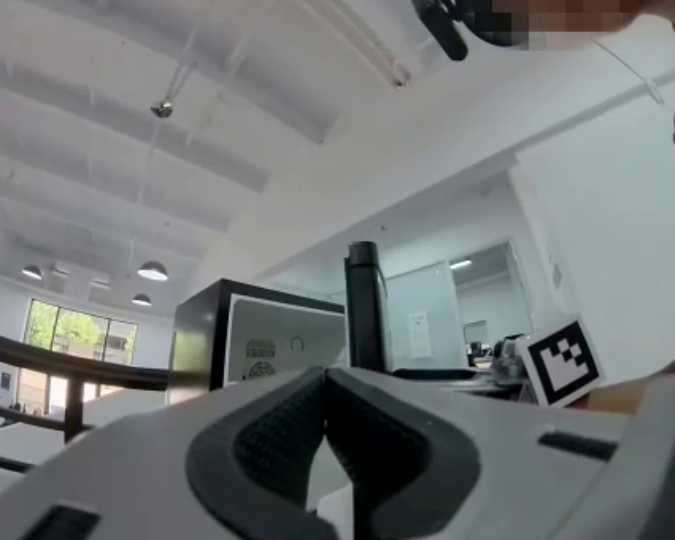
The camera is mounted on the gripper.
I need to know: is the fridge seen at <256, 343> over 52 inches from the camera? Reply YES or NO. NO
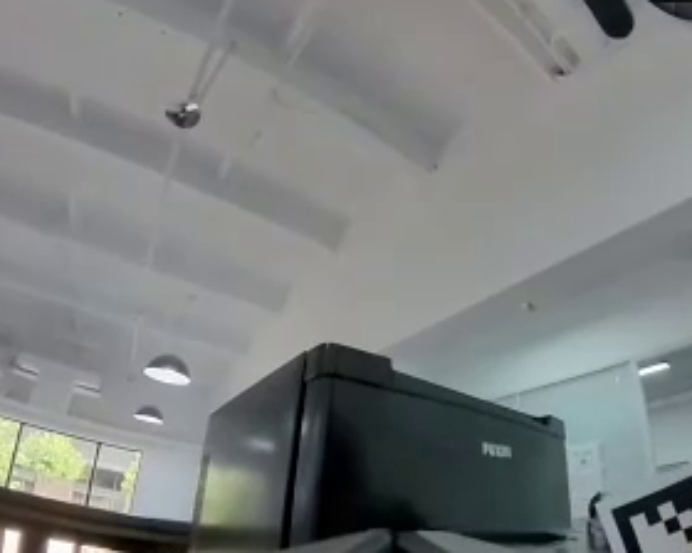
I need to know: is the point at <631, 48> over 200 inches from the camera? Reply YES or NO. NO
